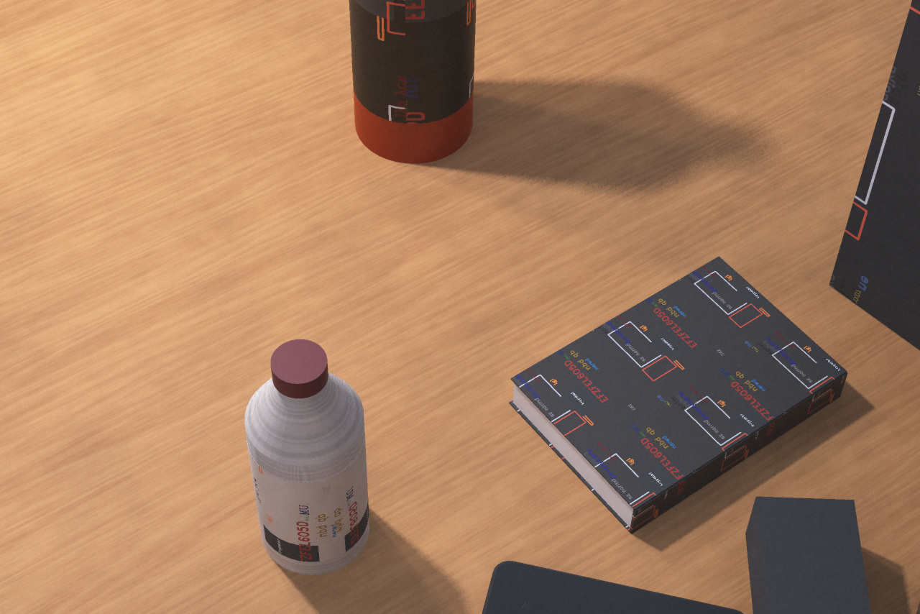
What distance is the bottle at (308, 462) from the camera at?
[1] 167.5 cm [2] 87.2 cm [3] 321.7 cm [4] 45.4 cm
Answer: [2]
The book at (675, 392) — depth?
[1] 170.3 cm [2] 101.8 cm [3] 476.7 cm [4] 285.0 cm
Answer: [2]
How far back from the lens is the spot at (281, 402)?
[1] 86.4 cm [2] 57.9 cm [3] 129.0 cm
Answer: [1]
